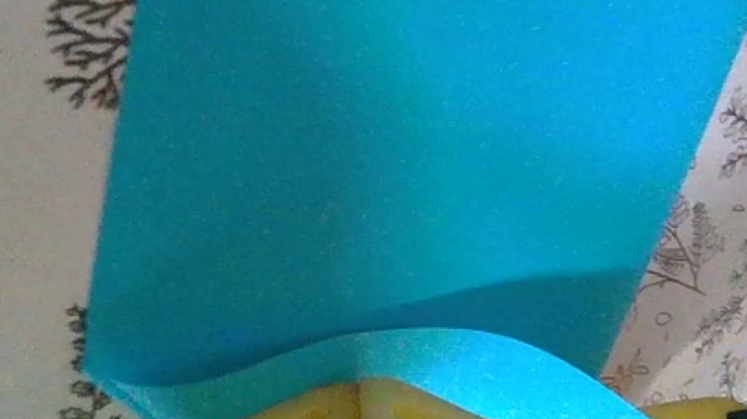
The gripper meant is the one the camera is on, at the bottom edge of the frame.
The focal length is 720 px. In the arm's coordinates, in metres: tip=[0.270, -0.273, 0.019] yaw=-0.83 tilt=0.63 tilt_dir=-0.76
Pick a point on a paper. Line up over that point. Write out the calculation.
Paper: at (470, 24)
Going straight down, the gripper lands at: (345, 401)
Error right in the picture ≈ 0.018 m
Error up in the picture ≈ 0.049 m
Picture right, in the arm's axes = (cos(yaw), sin(yaw)) = (cos(-0.83), sin(-0.83)) = (0.675, -0.738)
Picture up, in the arm's axes = (-sin(yaw), cos(yaw)) = (0.738, 0.675)
Move = error right × picture right + error up × picture up = 0.018 × (0.675, -0.738) + 0.049 × (0.738, 0.675) = (0.048, 0.020) m
Target = tip + move = (0.270, -0.273) + (0.048, 0.020) = (0.318, -0.253) m
Length of the move = √(0.048² + 0.020²) = 0.052 m
Lined up before the move (within 0.02 m)? 0.052 ≥ 0.02, so no
